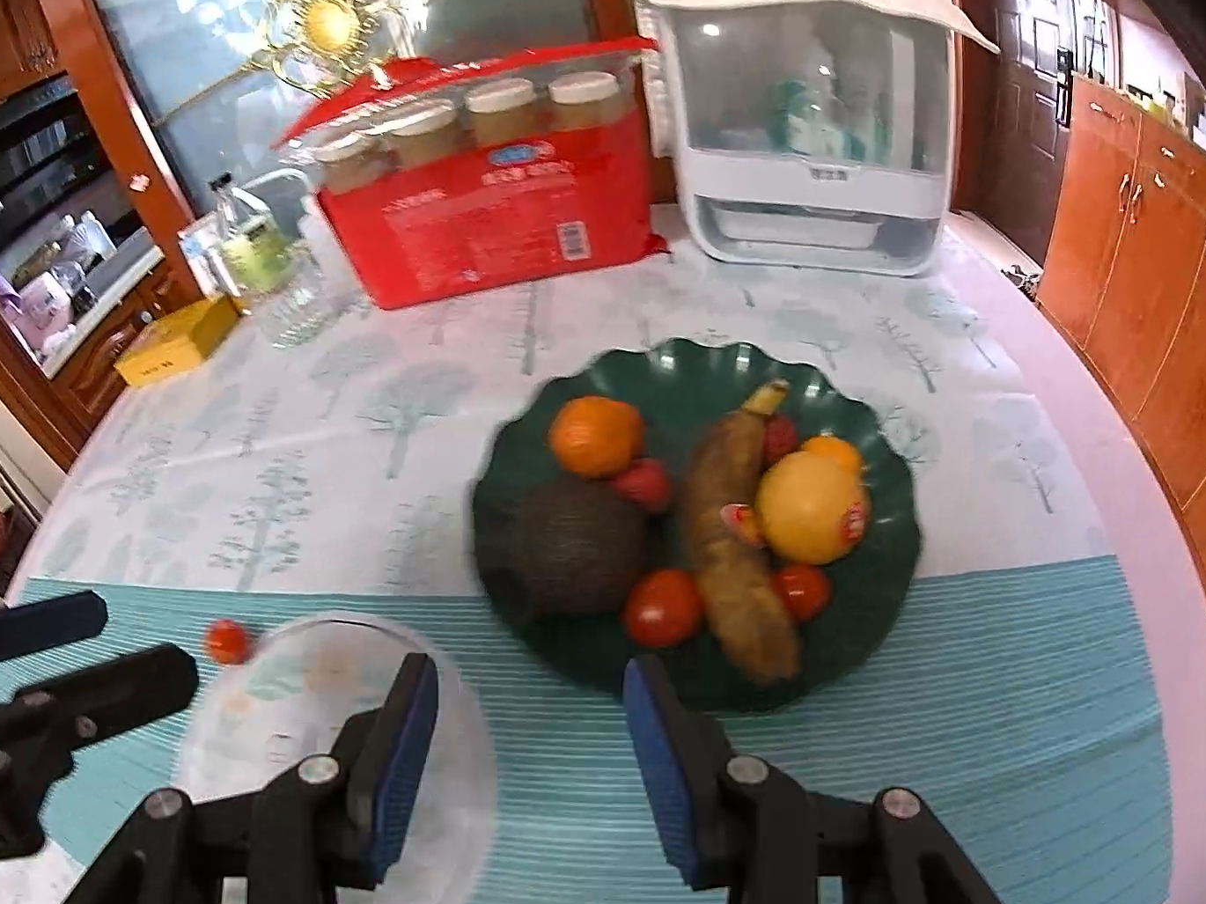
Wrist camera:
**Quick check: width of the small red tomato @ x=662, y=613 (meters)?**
Close to 0.036 meters.

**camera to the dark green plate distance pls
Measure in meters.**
Maybe 0.325 meters.

